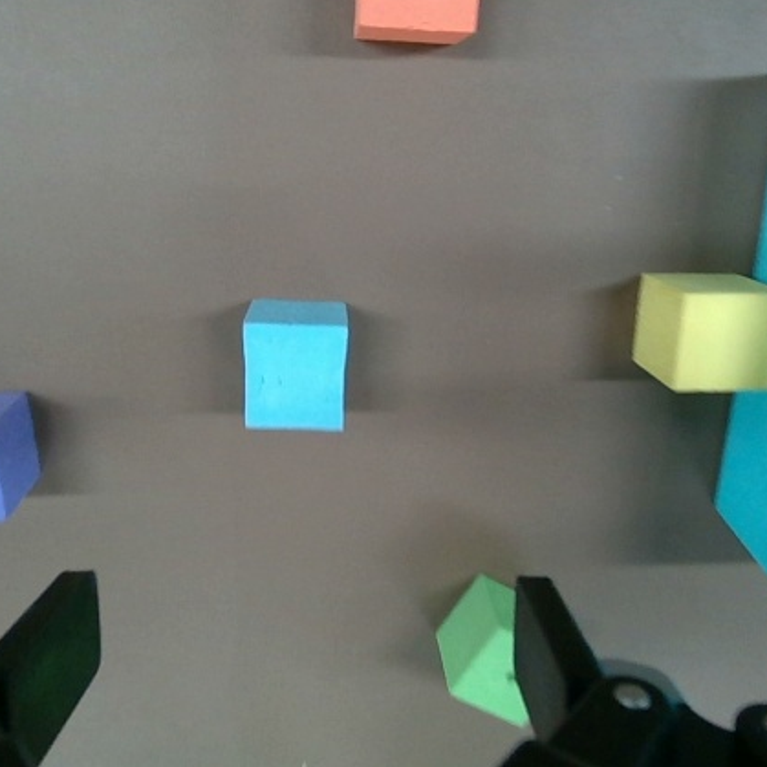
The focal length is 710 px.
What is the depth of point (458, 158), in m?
0.433
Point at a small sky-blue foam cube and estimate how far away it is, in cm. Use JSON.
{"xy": [295, 339], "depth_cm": 39.9}
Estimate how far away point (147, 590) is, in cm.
50.6
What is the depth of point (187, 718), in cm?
53.9
